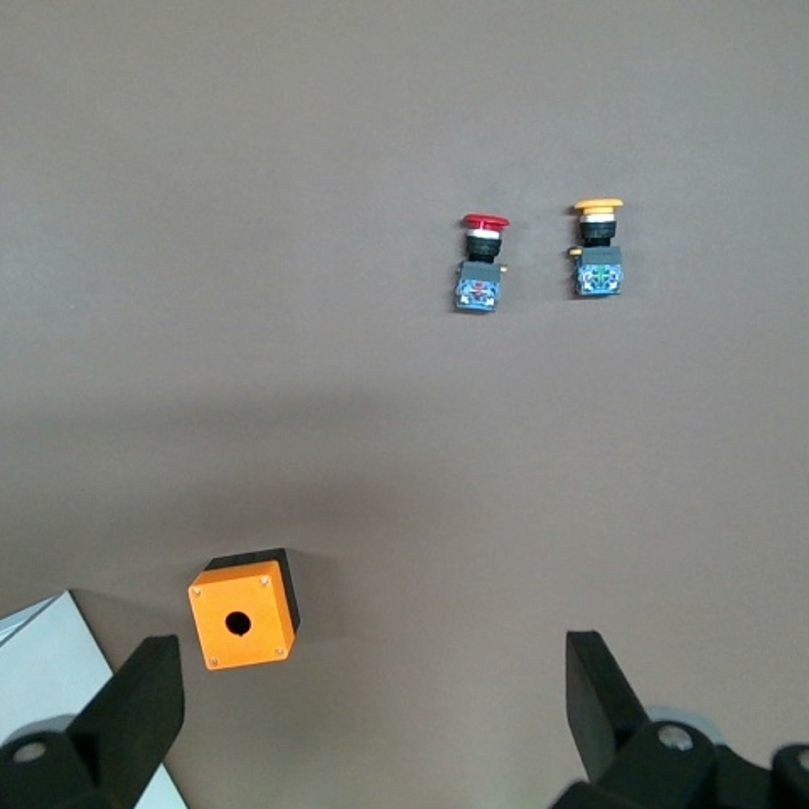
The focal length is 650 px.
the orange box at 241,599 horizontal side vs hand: left
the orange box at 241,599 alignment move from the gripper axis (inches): left 5.2 and down 5.7
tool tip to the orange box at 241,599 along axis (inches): 14.6
